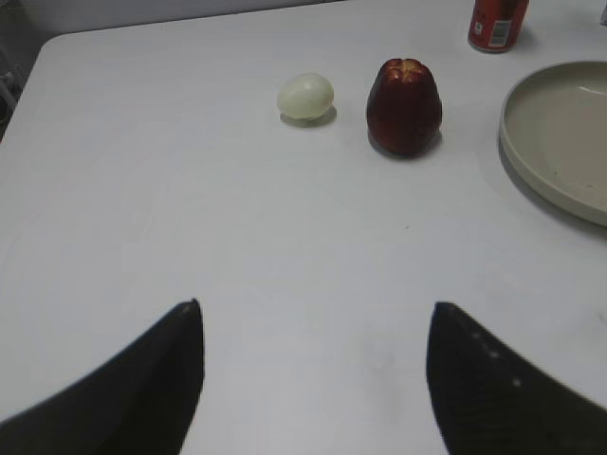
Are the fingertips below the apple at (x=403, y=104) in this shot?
yes
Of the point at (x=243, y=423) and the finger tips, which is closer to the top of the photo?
the finger tips
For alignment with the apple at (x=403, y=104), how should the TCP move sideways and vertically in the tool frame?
right 7.8 centimeters and up 1.8 centimeters
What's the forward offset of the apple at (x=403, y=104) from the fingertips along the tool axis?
28.7 centimeters
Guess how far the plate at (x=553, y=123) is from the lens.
42.8 centimeters
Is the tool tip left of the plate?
yes
